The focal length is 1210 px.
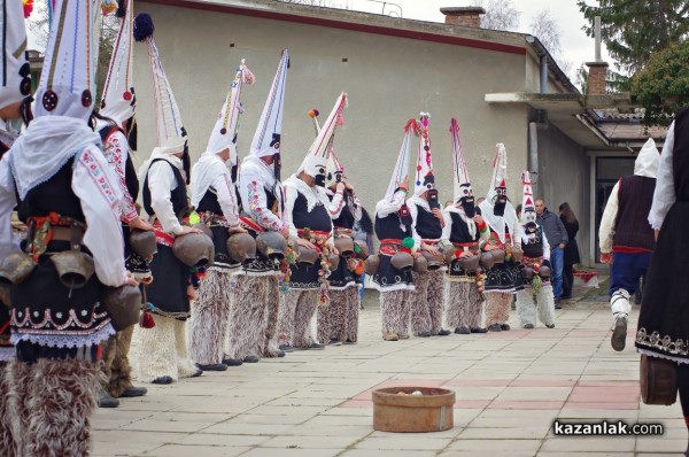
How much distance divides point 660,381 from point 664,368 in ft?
0.24

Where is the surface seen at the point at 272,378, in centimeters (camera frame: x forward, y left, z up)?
(1098, 65, -137)

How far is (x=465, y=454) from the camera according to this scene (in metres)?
7.07

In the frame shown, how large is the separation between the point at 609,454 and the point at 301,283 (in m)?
6.96

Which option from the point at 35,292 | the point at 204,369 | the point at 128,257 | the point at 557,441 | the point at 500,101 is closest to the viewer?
the point at 35,292

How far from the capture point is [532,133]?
22.6 meters

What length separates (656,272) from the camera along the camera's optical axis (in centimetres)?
634

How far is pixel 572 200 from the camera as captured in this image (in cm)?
3100

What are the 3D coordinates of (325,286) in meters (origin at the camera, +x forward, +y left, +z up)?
(13.78, 0.22, -0.66)

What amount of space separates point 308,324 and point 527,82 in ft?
33.9

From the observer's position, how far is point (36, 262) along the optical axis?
5.94 m

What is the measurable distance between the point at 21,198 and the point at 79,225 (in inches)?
13.0

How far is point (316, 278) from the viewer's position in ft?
44.8

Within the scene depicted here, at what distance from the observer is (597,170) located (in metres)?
34.8

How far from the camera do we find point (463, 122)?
22891 mm

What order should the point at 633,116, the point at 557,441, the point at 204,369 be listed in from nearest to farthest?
1. the point at 557,441
2. the point at 204,369
3. the point at 633,116

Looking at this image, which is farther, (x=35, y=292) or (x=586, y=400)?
(x=586, y=400)

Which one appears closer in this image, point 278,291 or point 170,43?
point 278,291

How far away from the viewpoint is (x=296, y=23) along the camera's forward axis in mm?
23703

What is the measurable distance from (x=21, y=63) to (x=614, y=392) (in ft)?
17.8

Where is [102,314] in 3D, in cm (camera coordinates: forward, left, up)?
(601, 121, -43)

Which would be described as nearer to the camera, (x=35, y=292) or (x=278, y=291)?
(x=35, y=292)

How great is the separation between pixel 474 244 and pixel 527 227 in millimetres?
1527
